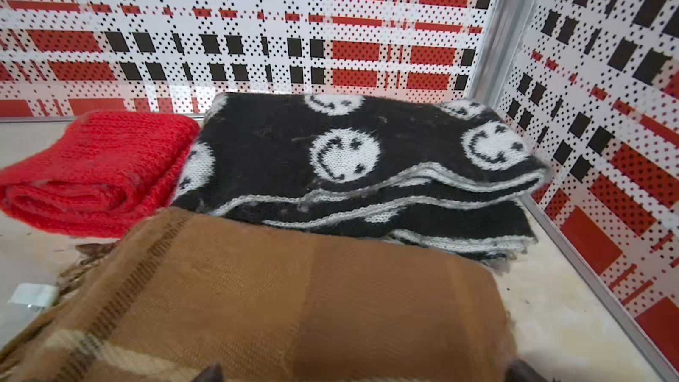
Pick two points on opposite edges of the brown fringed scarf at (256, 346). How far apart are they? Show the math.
Actual size ≈ 21.8 cm
Endpoints: (34, 344), (514, 350)
Size in pixels = √((514 − 34)² + (350 − 344)²) = 480 px
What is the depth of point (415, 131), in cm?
26.6
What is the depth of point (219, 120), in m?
0.26
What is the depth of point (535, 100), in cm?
38.2
